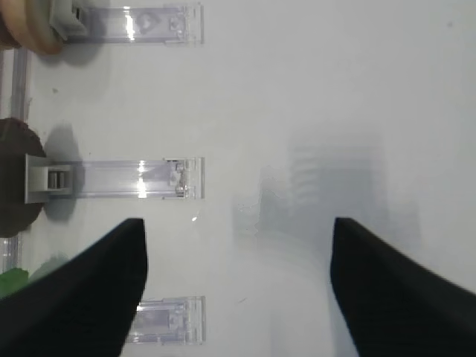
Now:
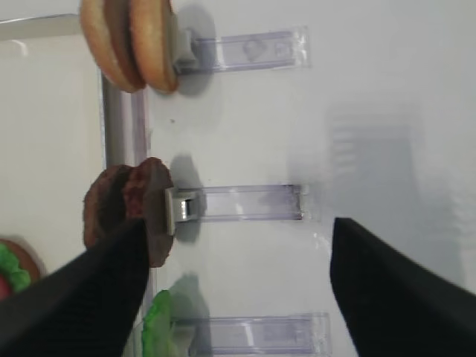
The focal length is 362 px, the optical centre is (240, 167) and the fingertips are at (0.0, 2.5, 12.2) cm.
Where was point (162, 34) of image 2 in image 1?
out of view
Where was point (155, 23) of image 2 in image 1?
out of view
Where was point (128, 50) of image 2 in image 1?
out of view
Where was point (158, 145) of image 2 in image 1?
[36, 115]
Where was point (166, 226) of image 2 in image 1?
[24, 195]
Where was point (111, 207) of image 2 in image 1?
out of view
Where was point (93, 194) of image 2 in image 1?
out of view
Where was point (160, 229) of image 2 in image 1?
[14, 197]
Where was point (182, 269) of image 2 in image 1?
[51, 251]
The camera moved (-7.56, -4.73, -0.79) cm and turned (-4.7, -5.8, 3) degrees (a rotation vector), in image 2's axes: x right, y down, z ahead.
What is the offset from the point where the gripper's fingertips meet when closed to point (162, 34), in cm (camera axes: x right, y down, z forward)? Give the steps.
In image 1: out of view, so can't triangulate
Depth by eye ≈ 26.9 cm
Right of the camera = (x − centre x) × depth ÷ focal length = (162 − 240) × 26.9 ÷ 362 = -5.8 cm
Down from the camera = (y − centre y) × depth ÷ focal length = (34 − 167) × 26.9 ÷ 362 = -9.9 cm
Offset = (right, down, depth) − fingertips = (-5.8, -9.9, 26.9) − (0.0, 2.5, 12.2) = (-5.8, -12.4, 14.7) cm
Between the fingers? no
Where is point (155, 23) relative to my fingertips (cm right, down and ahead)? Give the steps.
In image 1: out of view, so can't triangulate
Depth by eye ≈ 26.5 cm
Right of the camera ≈ -6.1 cm
Down from the camera ≈ -10.4 cm
Offset = (right, down, depth) − fingertips = (-6.1, -10.4, 26.5) − (0.0, 2.5, 12.2) = (-6.1, -12.9, 14.3) cm
Between the fingers? no
